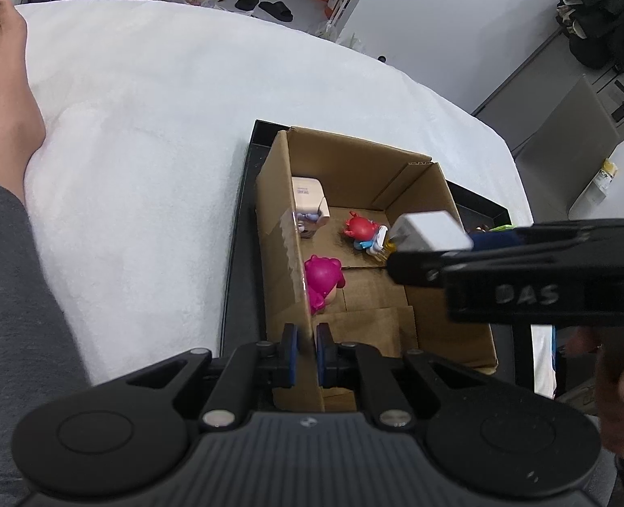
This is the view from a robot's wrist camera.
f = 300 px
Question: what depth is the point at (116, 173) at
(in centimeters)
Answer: 25.9 centimeters.

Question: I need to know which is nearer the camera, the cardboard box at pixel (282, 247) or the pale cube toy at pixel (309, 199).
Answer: The cardboard box.

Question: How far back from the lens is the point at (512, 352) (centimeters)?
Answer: 36.4 centimeters.

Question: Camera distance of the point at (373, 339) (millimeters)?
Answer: 265 millimeters.

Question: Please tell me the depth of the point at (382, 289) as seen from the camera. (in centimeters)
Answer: 29.3 centimeters.

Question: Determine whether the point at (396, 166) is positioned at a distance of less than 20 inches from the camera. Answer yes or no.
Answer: Yes.

